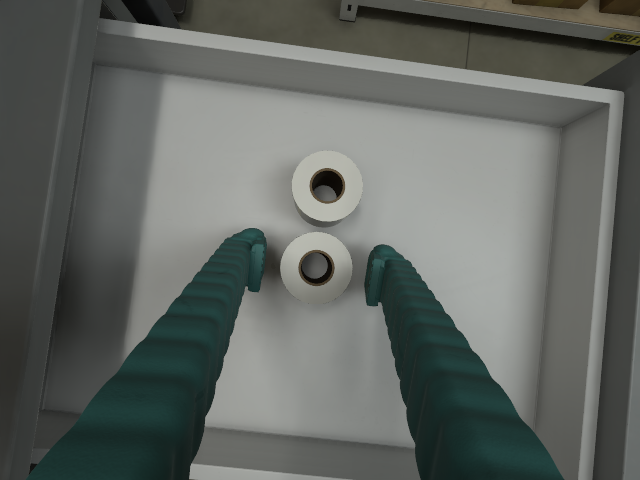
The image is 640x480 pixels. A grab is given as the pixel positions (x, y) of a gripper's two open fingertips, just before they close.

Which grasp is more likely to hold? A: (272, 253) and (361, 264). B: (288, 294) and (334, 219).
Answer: A

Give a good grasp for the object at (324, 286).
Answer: [[280, 296], [350, 238]]

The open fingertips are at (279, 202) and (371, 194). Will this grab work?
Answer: Yes

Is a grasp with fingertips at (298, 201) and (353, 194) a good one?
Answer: No

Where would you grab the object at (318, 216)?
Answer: [[282, 179], [368, 206]]

